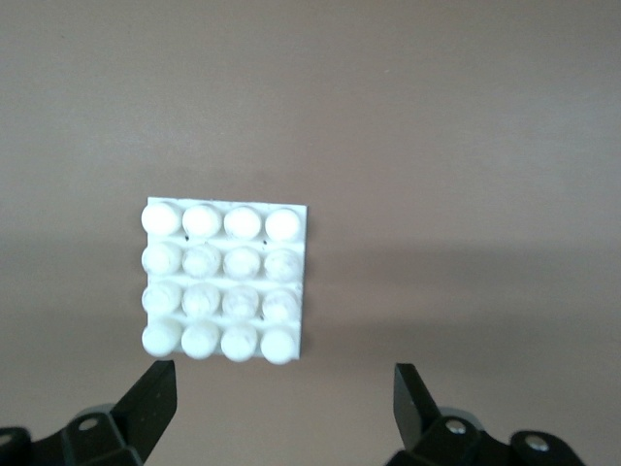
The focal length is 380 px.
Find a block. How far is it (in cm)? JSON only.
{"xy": [223, 261], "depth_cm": 30.0}
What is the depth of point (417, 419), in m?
0.115
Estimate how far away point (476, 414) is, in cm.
31.9
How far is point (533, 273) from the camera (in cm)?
30.5
